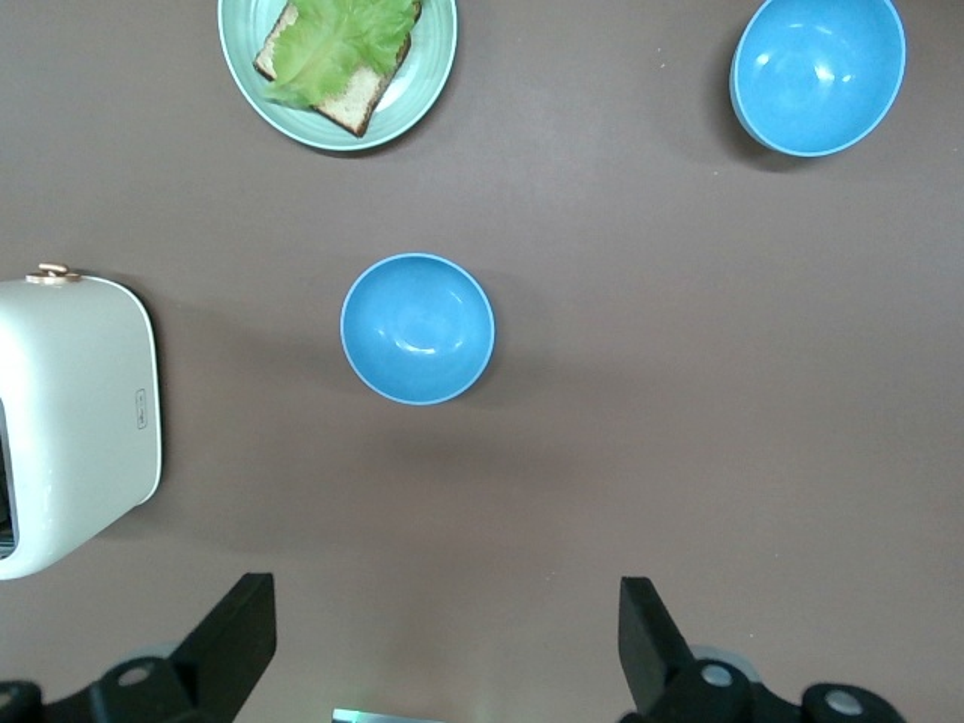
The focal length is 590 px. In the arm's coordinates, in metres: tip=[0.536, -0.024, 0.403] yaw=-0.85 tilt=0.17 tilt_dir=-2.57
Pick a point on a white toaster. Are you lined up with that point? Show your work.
White toaster: pixel (67, 420)
Spot straight below the gripper: (485, 334)
Offset right in the picture ≈ -0.322 m
Offset up in the picture ≈ -0.045 m
Picture right, in the arm's axes = (cos(yaw), sin(yaw)) = (cos(-0.85), sin(-0.85)) = (0.660, -0.751)
Picture up, in the arm's axes = (-sin(yaw), cos(yaw)) = (0.751, 0.660)
Move = offset right × picture right + offset up × picture up = -0.322 × (0.660, -0.751) + (-0.045) × (0.751, 0.660) = (-0.246, 0.212) m
Goal = tip + move = (0.536, -0.024) + (-0.246, 0.212) = (0.290, 0.188) m
Length of the move = √((-0.246)² + 0.212²) = 0.325 m
Lined up (within 0.02 m)? 0.325 ≥ 0.02, so no
